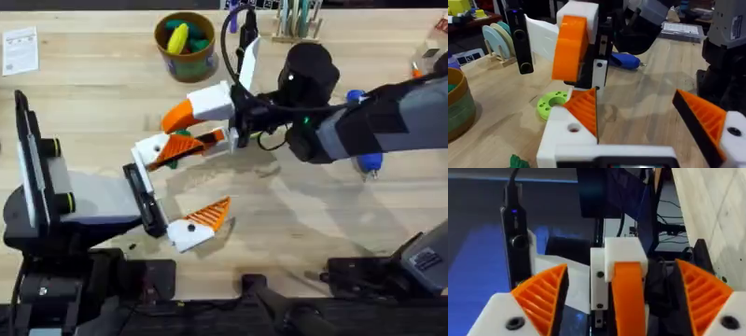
Query: So how far away from us is the spot at (691, 232) in this picture, in metres?
Result: Roughly 0.5 metres.
Query: Between the holder at (618, 258) and the spot at (486, 226), which is nearer the lens?
Result: The holder at (618, 258).
Query: For this image, is the camera closer to the spot at (578, 225) or not, when compared with the spot at (623, 236)? True or false?
Result: False.
Query: How far does the spot at (449, 281) lie from the point of view of this shot, in metres?
Result: Roughly 2.6 metres.
Query: Let me know the depth of the spot at (498, 275). Answer in metres.
Result: Roughly 2.6 metres.
